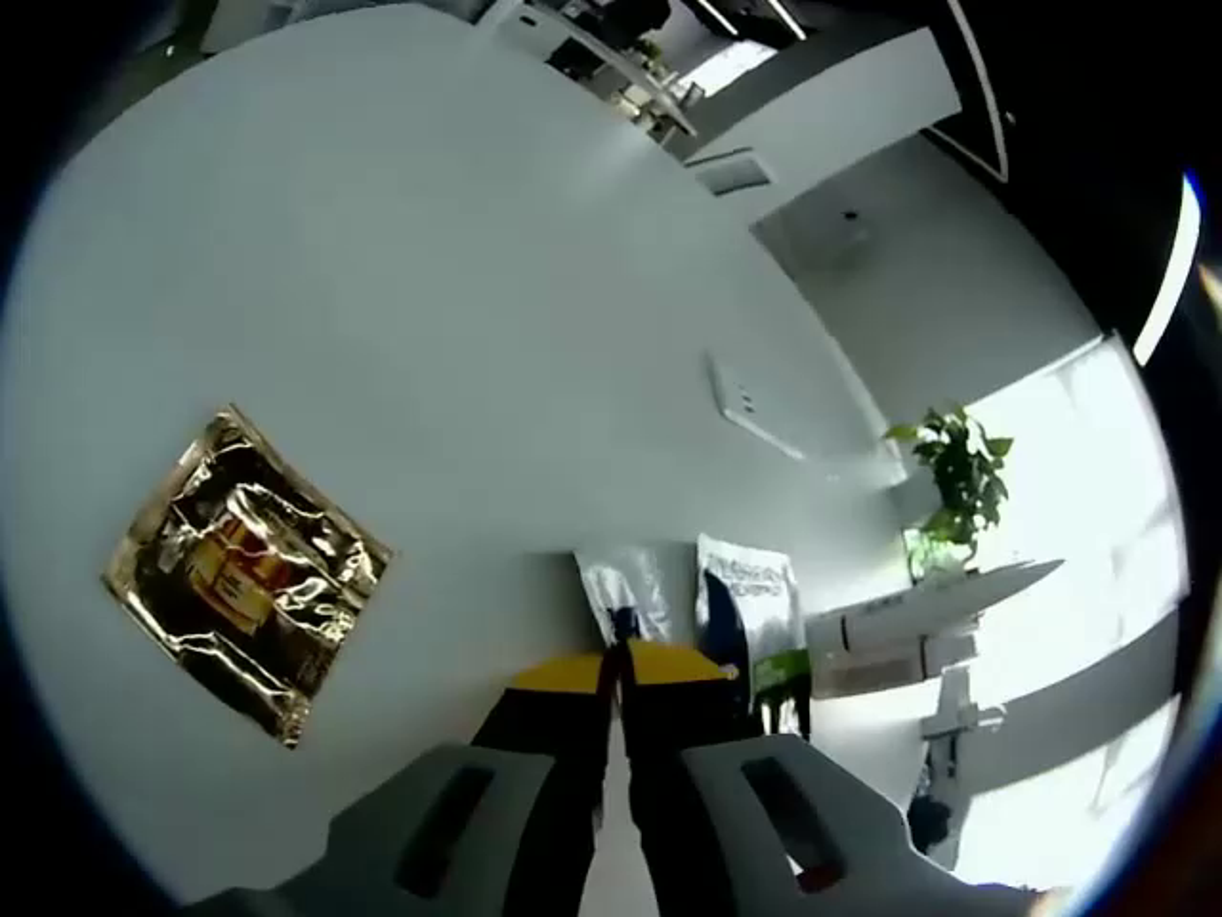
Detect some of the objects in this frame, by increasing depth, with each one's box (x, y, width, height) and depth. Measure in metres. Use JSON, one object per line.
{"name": "silver plastic packet", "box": [575, 546, 97, 100], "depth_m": 0.132}
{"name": "silver plastic packet", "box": [695, 533, 115, 166], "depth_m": 0.187}

